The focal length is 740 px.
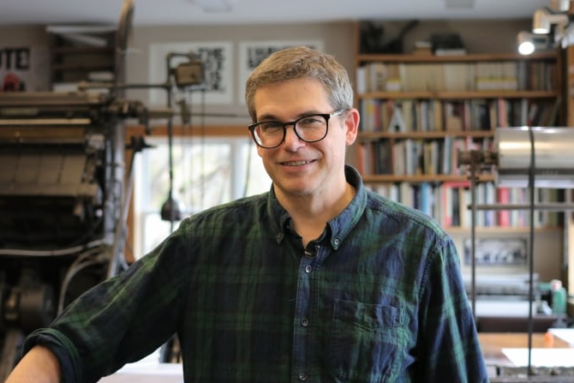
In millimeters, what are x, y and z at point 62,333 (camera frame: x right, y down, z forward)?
(-347, 220, 1140)

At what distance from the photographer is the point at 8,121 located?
376 cm

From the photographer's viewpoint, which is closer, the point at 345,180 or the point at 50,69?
the point at 345,180

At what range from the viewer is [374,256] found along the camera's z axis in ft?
3.94

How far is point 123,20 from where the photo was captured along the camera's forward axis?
11.3ft

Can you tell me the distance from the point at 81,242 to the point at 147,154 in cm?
267

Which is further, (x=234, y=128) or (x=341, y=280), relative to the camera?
(x=234, y=128)

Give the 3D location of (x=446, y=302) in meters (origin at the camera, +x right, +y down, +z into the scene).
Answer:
(0.26, 0.18, 1.20)

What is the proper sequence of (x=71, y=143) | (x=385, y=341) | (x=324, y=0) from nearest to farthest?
(x=385, y=341) → (x=71, y=143) → (x=324, y=0)

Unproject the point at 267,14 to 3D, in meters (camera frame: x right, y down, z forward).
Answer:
(-0.16, -1.42, 5.96)

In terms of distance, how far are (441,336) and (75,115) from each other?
9.59ft

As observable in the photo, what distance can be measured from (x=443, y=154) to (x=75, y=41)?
10.4 feet

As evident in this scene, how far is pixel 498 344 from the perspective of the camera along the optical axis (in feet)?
8.21

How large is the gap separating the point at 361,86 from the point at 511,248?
1.76 metres

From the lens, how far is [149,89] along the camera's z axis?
20.7 ft

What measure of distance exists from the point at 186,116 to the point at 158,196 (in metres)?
2.60

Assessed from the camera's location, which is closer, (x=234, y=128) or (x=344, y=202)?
(x=344, y=202)

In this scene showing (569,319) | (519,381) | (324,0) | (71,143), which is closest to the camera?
(519,381)

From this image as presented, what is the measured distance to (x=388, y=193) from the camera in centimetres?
590

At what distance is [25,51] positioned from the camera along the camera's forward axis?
635 cm

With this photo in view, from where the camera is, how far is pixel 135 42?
20.6 feet

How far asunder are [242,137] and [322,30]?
3.68ft

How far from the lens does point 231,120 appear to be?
6.23m
